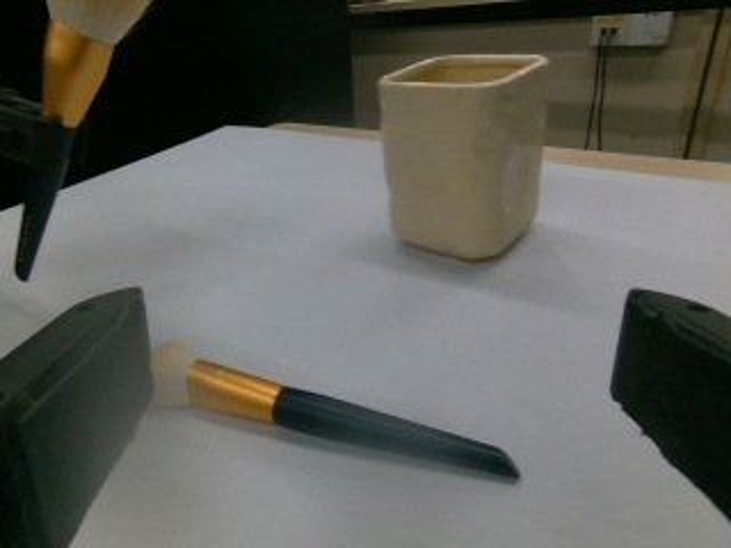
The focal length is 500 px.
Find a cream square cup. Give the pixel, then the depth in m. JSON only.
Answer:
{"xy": [467, 156], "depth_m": 0.275}

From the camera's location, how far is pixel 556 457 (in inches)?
7.50

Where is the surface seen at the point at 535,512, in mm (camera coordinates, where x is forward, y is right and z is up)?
(173, 58, -82)

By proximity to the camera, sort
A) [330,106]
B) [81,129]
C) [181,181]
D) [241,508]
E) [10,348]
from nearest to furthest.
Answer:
1. [241,508]
2. [81,129]
3. [10,348]
4. [181,181]
5. [330,106]

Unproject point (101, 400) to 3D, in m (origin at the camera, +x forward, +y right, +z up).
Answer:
(0.071, -0.039, -0.019)

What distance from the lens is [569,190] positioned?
39.1 cm

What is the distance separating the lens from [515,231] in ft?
1.034

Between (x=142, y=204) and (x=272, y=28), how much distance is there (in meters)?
1.034

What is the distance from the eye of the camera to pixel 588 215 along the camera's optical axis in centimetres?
35.2

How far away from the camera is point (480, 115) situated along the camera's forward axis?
0.261m

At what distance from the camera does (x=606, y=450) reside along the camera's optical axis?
7.52 inches

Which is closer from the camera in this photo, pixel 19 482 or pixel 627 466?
pixel 19 482

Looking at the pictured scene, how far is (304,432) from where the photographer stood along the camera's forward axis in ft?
0.680

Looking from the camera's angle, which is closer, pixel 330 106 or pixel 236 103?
pixel 236 103

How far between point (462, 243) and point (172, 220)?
0.853 feet

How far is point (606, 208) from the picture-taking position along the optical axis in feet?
1.173

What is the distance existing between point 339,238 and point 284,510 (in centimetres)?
21.3

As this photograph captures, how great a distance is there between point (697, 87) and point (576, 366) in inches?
53.75

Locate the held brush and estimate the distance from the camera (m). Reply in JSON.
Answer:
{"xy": [69, 69], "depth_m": 0.219}
